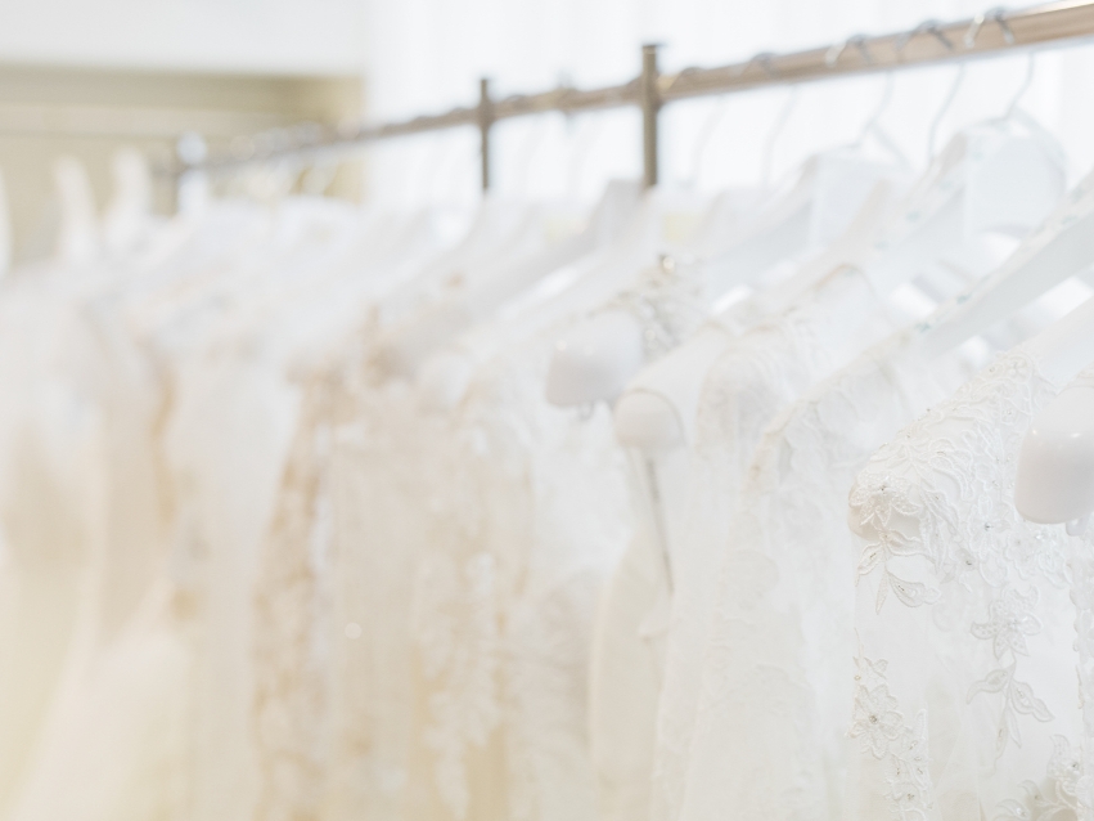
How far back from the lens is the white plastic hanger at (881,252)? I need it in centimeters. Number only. 116.0
